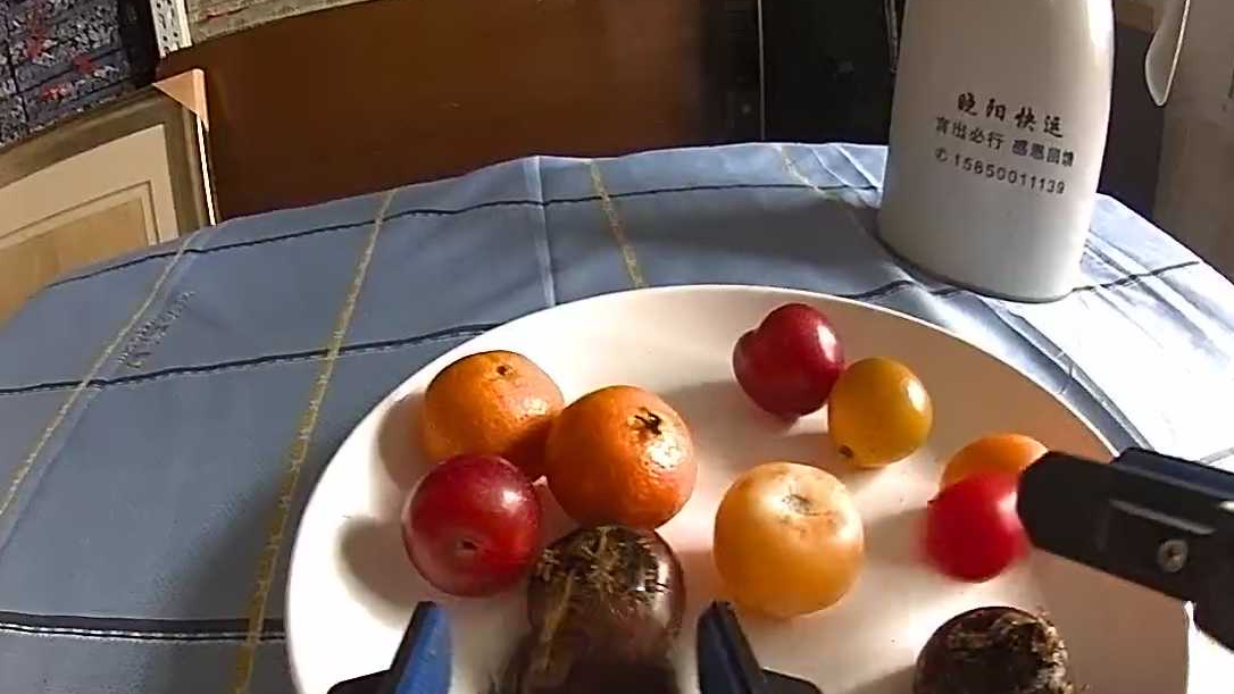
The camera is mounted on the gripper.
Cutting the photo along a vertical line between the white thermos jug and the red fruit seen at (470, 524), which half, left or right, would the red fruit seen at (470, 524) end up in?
left

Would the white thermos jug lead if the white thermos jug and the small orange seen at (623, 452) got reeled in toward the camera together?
no

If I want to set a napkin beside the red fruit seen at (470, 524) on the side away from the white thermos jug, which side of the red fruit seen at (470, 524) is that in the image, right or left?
left

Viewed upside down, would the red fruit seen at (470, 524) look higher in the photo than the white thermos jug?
yes

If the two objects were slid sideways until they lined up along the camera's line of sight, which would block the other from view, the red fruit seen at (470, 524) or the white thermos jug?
the red fruit

